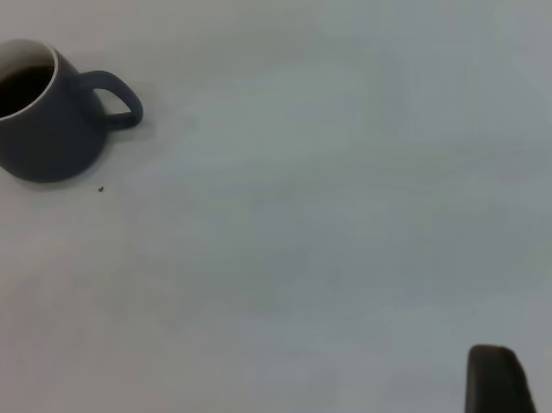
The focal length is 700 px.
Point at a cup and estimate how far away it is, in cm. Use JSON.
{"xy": [52, 110], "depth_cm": 51.2}
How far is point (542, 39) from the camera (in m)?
0.598
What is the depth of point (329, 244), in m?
0.519
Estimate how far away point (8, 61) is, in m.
0.538
